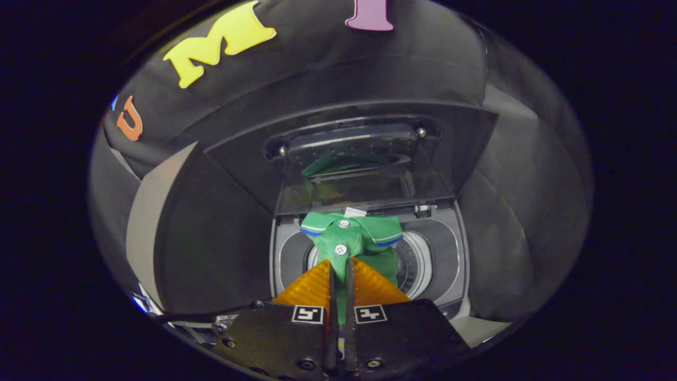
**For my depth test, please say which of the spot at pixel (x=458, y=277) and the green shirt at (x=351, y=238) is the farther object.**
spot at pixel (x=458, y=277)

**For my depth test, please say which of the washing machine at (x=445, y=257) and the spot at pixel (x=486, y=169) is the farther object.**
spot at pixel (x=486, y=169)

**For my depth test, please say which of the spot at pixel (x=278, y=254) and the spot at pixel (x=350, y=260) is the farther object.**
spot at pixel (x=278, y=254)

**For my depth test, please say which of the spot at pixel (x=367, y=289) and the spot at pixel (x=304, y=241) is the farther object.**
spot at pixel (x=304, y=241)

